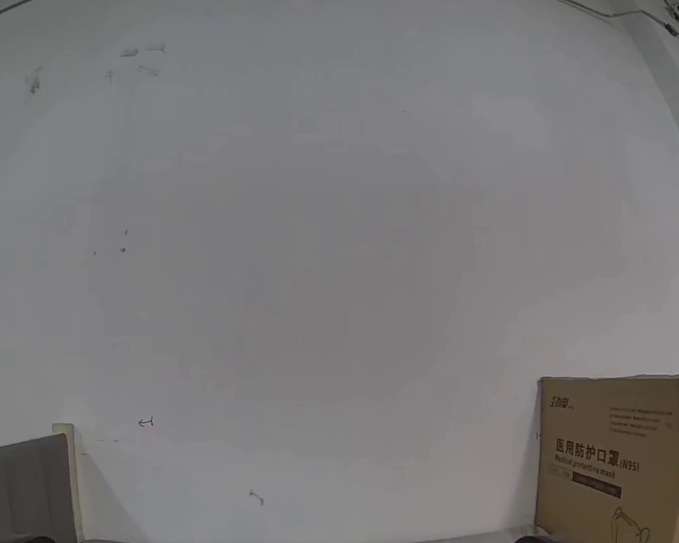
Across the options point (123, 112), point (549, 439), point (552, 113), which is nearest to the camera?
point (549, 439)

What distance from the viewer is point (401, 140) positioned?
1.327 m

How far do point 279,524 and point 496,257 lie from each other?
1088mm

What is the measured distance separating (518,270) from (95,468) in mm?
1515

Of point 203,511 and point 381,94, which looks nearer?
point 203,511

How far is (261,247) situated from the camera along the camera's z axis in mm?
1163

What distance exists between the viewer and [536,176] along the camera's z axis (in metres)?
1.362

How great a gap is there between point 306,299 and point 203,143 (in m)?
0.644

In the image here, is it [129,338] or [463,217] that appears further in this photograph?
[463,217]

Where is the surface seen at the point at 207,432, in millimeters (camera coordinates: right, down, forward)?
(-374, 455, 994)

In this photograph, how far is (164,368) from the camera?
1.029 m

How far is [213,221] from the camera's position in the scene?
3.837 ft

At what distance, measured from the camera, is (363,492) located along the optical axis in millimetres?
1000

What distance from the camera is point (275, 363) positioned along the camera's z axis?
1075 mm

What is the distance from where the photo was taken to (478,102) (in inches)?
55.95

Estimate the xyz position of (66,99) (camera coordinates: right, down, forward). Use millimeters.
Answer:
(-1048, -771, 1243)

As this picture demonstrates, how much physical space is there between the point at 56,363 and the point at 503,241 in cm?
152.4

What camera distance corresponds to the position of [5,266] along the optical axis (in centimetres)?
103.3

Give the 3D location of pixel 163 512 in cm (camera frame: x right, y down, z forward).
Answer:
(-51.4, 69.9, 90.3)

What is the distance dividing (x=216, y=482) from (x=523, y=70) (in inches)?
78.97

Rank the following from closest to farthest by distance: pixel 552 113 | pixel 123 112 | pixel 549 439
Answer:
pixel 549 439, pixel 123 112, pixel 552 113

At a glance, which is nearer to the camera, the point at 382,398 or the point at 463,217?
the point at 382,398

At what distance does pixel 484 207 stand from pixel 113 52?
1587mm
